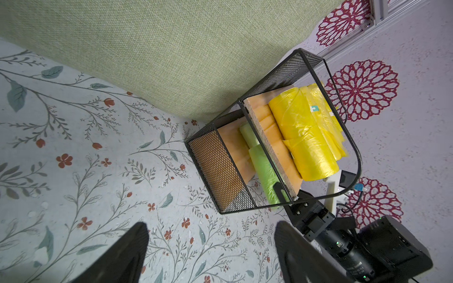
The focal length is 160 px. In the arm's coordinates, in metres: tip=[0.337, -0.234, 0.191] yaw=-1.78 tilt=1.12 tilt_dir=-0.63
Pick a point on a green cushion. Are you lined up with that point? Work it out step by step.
Green cushion: pixel (187, 53)
Going straight down, the gripper lands at: (128, 231)
Gap right in the image ≈ -0.015 m (measured in the arm's xy plane; from this camera angle, the point appears right of the landing spot)
Gap up in the image ≈ 0.183 m
Image right, in the arm's axes = (cos(yaw), sin(yaw)) = (cos(-1.78), sin(-1.78)) = (-0.208, -0.978)
Image up, in the arm's axes = (-sin(yaw), cos(yaw)) = (0.978, -0.208)
Move = gap right × image right + gap up × image up = -0.015 × (-0.208, -0.978) + 0.183 × (0.978, -0.208) = (0.182, -0.023) m
Target = tip + move = (0.337, -0.234) + (0.182, -0.023) = (0.519, -0.257) m
Distance to move = √(0.182² + (-0.023)²) = 0.183 m
Lined up (within 0.02 m)? 0.183 ≥ 0.02, so no
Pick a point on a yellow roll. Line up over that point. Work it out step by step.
Yellow roll: pixel (305, 143)
Going straight down, the gripper lands at: (128, 231)
Gap right in the image ≈ 0.162 m
Gap up in the image ≈ 0.106 m
Image right, in the arm's axes = (cos(yaw), sin(yaw)) = (cos(-1.78), sin(-1.78)) = (-0.208, -0.978)
Image up, in the arm's axes = (-sin(yaw), cos(yaw)) = (0.978, -0.208)
Move = gap right × image right + gap up × image up = 0.162 × (-0.208, -0.978) + 0.106 × (0.978, -0.208) = (0.070, -0.180) m
Target = tip + move = (0.337, -0.234) + (0.070, -0.180) = (0.407, -0.414) m
Distance to move = √(0.070² + (-0.180)²) = 0.193 m
Already lined up (within 0.02 m)? 0.193 ≥ 0.02, so no
